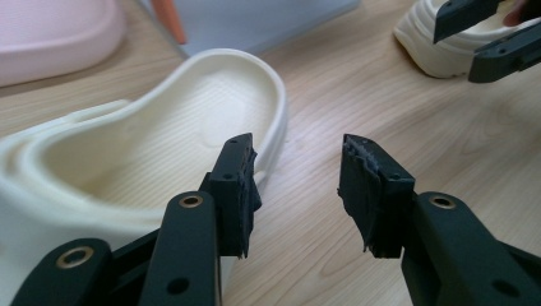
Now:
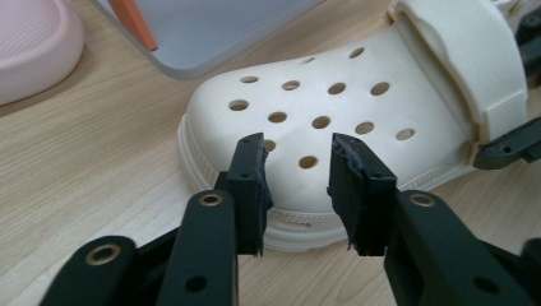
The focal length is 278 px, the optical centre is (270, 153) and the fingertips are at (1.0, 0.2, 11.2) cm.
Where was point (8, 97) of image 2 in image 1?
[55, 71]
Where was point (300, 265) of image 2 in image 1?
[291, 240]
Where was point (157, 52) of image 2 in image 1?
[186, 46]
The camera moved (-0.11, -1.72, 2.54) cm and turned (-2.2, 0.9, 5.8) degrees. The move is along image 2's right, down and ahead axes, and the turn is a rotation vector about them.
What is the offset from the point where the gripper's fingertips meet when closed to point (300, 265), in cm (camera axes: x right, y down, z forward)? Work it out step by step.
Same point in image 1: (291, 240)
Lens distortion: small
Corrected for the turn = (291, 240) rotated by (2.2, -0.9, -5.8) degrees = (294, 226)
Shift in y = 226 - 265 = -39 px
Pixels from centre = 226 - 153 = 73 px
Depth = (focal length * move down - pixels from centre * move ahead) / shift = (278 * (-1.72) - 73 * 2.54) / (-39) = (-478.16 - 185.42) / (-39) = -663.58 / (-39) = 17.0 cm
Right of the camera = (x - centre x) * depth / focal length = (300 - 270) * 17.0 / 278 = 1.8 cm
Down from the camera = (y - centre y) * depth / focal length = (265 - 153) * 17.0 / 278 = 6.8 cm
From the fingertips = (right, down, depth) - fingertips = (1.8, 6.8, 17.0) - (1.0, 0.2, 11.2) = (0.8, 6.6, 5.8) cm
Between the fingers? no
